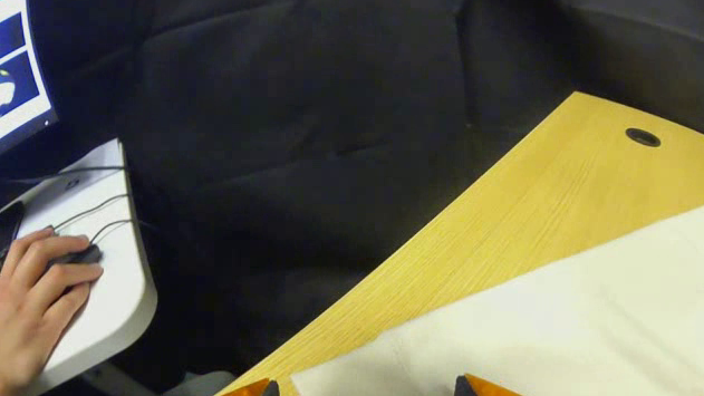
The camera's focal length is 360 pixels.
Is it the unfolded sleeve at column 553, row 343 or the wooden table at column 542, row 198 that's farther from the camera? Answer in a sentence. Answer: Between the unfolded sleeve at column 553, row 343 and the wooden table at column 542, row 198, the one lying at greater depth is the wooden table.
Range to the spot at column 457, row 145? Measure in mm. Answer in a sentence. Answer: The depth of the spot at column 457, row 145 is 758 mm.
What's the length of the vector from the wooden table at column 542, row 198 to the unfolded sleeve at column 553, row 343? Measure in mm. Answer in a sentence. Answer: The distance of the wooden table at column 542, row 198 from the unfolded sleeve at column 553, row 343 is about 183 mm.
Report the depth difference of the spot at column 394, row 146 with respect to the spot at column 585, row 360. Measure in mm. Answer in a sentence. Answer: The front-to-back separation from the spot at column 585, row 360 back to the spot at column 394, row 146 is 581 mm.
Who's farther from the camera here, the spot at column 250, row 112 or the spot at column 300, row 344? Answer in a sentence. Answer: Of the two, the spot at column 250, row 112 and the spot at column 300, row 344, the farther is the spot at column 250, row 112.
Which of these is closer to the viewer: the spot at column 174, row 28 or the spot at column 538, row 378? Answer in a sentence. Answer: In the depth comparison of the spot at column 174, row 28 and the spot at column 538, row 378, the closer one is the spot at column 538, row 378.
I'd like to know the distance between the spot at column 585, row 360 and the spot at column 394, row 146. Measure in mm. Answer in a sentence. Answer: Measured in 3D, the distance from the spot at column 585, row 360 to the spot at column 394, row 146 is 627 mm.
